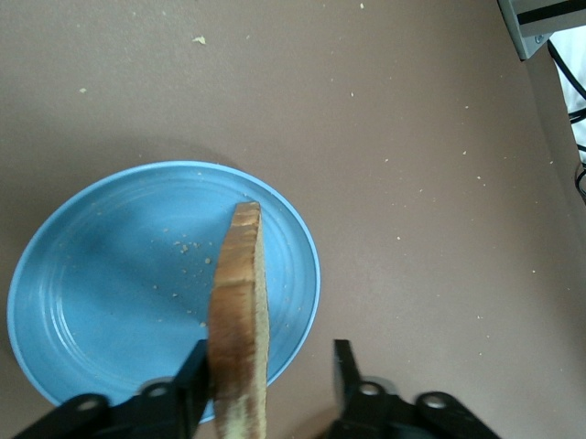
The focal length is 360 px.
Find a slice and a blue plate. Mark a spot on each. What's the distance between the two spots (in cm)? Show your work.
Slice: pixel (238, 311), depth ~ 13.6 cm
Blue plate: pixel (110, 293), depth ~ 23.5 cm
Offset across the image ~ 10.3 cm
Depth offset = 23.5 - 13.6 = 9.9 cm
Distance = sqrt(offset across the image**2 + depth offset**2) = sqrt(10.3**2 + 9.9**2) = 14.3 cm
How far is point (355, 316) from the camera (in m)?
0.342
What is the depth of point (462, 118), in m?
0.328
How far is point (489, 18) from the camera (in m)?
0.310
